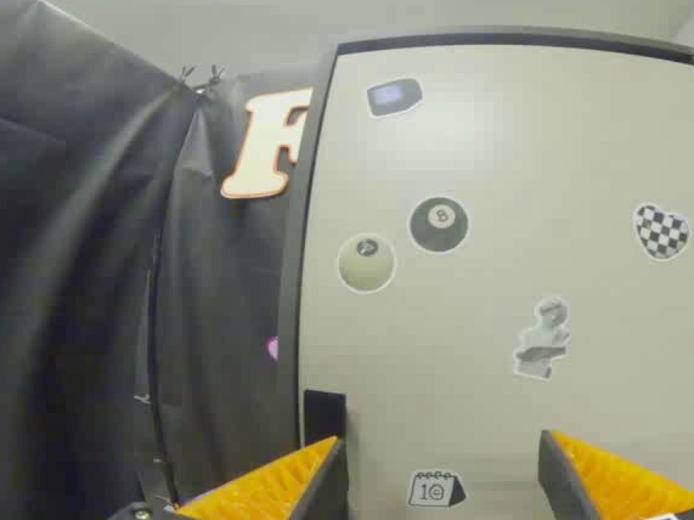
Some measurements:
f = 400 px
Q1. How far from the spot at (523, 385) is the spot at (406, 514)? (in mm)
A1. ~144 mm

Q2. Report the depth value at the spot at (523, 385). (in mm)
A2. ~237 mm

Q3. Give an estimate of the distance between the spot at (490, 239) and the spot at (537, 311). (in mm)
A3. ~67 mm

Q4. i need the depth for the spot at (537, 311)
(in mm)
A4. ~246 mm

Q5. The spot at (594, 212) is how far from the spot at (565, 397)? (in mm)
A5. ~158 mm

